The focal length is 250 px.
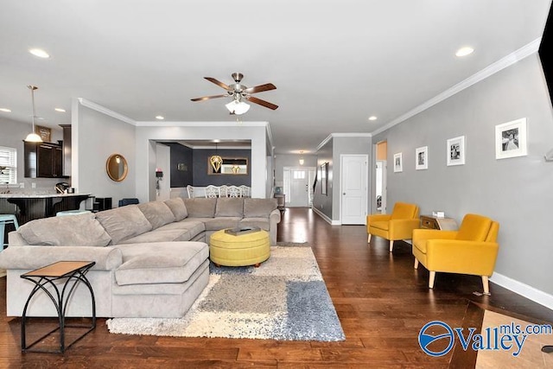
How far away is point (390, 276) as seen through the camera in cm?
319

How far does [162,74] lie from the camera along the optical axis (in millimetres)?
3260

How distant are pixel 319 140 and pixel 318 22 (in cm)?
622

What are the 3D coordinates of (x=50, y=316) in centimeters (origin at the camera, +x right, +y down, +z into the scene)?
(-199, 116, 216)

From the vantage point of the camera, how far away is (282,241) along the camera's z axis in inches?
197

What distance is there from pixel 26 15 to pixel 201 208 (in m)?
3.61

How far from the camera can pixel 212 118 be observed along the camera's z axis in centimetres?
554

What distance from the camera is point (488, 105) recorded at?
312 centimetres

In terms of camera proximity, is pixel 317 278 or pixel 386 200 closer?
pixel 317 278

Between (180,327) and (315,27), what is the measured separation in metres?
2.87

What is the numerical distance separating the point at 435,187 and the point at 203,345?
4.15 meters

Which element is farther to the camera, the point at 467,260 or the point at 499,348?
the point at 467,260

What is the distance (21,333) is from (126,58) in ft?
9.13

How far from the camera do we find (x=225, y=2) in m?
1.93

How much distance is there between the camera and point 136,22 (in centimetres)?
219

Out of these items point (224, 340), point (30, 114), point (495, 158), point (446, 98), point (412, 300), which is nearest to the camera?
point (224, 340)

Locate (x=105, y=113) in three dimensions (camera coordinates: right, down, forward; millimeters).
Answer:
(-3381, -1404, 4863)

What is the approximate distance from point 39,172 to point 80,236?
5185 mm

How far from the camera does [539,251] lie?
254cm

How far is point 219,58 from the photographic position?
2807mm

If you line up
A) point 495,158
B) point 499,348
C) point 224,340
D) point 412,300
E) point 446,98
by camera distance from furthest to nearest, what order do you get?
point 446,98
point 495,158
point 412,300
point 224,340
point 499,348

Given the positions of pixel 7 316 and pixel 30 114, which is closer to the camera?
pixel 7 316

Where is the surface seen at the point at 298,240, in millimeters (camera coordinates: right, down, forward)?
(455, 1160, 5070)
